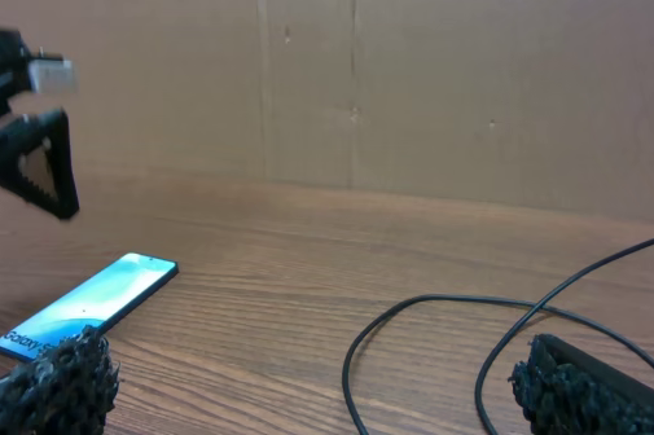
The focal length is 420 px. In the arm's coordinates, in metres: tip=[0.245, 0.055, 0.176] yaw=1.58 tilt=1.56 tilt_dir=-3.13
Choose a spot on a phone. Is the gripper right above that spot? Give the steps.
Phone: at (123, 285)
Going straight down, the gripper lands: below the picture
Offset right in the picture ≈ -0.209 m
Offset up in the picture ≈ 0.273 m
Picture right, in the arm's axes = (cos(yaw), sin(yaw)) = (cos(1.58), sin(1.58)) = (-0.009, 1.000)
Picture up, in the arm's axes = (-sin(yaw), cos(yaw)) = (-1.000, -0.009)
Move = offset right × picture right + offset up × picture up = -0.209 × (-0.009, 1.000) + 0.273 × (-1.000, -0.009) = (-0.271, -0.211) m
New position = tip + move = (0.245, 0.055) + (-0.271, -0.211) = (-0.026, -0.156) m
Distance to move = √((-0.271)² + (-0.211)²) = 0.343 m
Lined up (within 0.02 m)? 0.343 ≥ 0.02, so no
